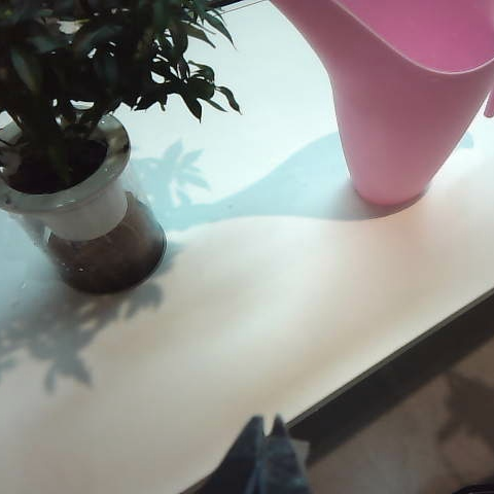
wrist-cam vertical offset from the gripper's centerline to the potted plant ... up 3.9cm
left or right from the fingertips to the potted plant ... left
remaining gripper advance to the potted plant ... 24.4cm
